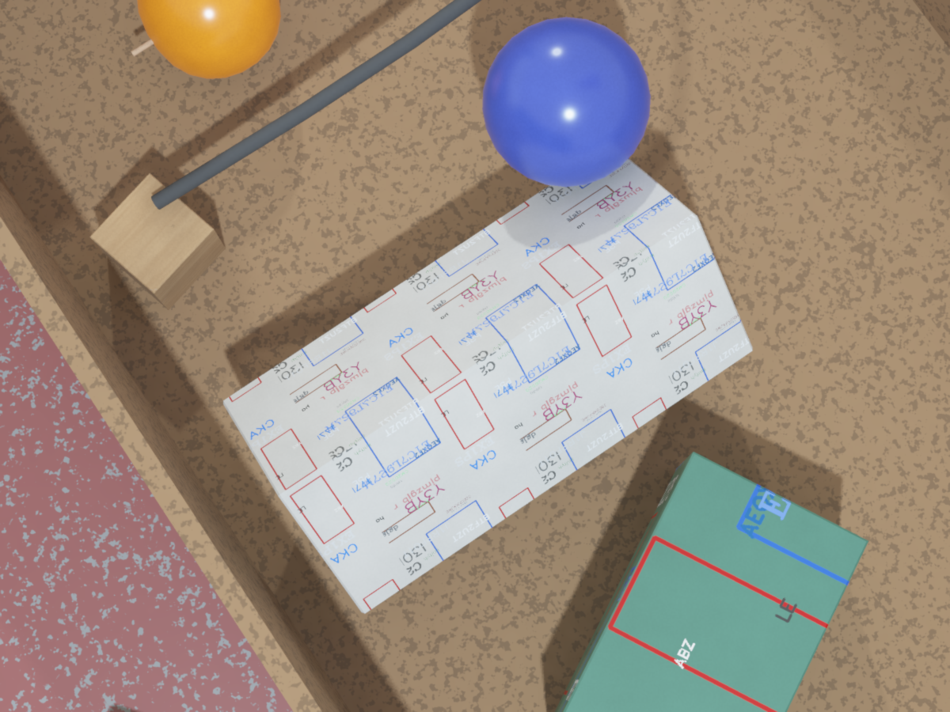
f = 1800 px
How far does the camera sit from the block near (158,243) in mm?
756
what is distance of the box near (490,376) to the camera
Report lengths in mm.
687
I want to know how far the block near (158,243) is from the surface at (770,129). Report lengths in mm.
273
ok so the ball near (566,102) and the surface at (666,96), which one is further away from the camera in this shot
surface at (666,96)
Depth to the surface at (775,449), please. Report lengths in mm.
778
